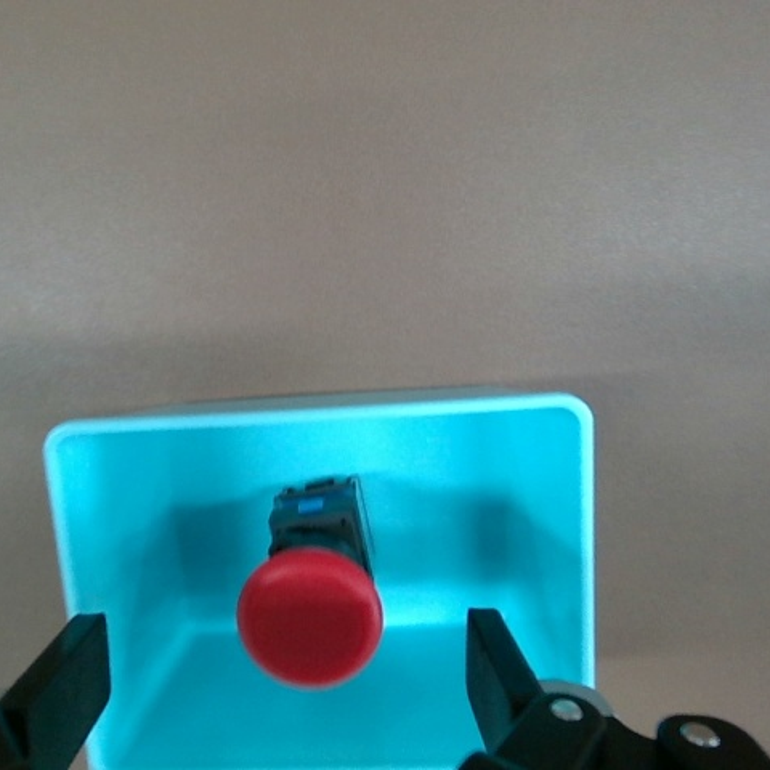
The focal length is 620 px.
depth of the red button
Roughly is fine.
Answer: Roughly 158 millimetres
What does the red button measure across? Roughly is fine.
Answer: Roughly 37 millimetres
